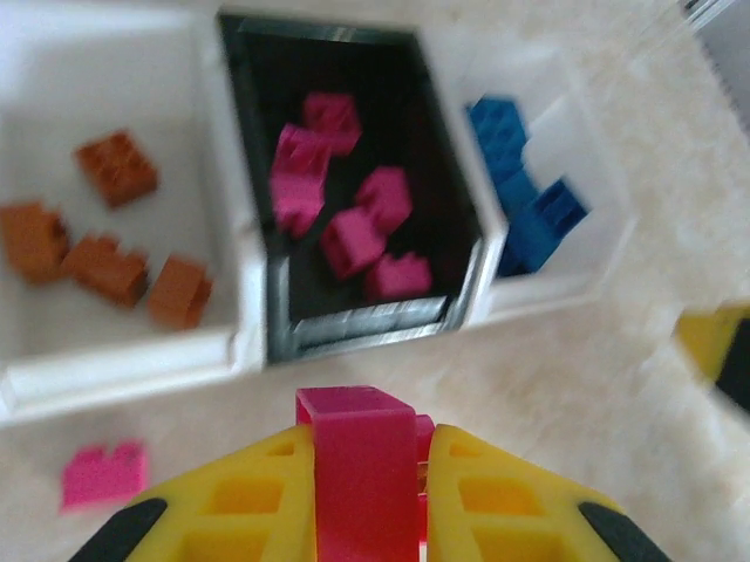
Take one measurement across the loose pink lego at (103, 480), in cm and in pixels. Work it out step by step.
True size ≈ 2.5 cm
Edge pixels: (98, 446), (107, 503)
Size in the image = √((107 − 98)² + (503 − 446)²) = 58 px
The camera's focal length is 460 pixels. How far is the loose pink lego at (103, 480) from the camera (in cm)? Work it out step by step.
Distance from the camera = focal length × true size ÷ size in the image = 460 × 2.5 ÷ 58 = 19.8 cm
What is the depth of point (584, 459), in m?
0.32
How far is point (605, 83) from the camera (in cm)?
47.0
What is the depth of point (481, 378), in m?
0.31
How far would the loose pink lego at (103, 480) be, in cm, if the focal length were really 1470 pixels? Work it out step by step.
Distance from the camera = focal length × true size ÷ size in the image = 1470 × 2.5 ÷ 58 = 63.4 cm
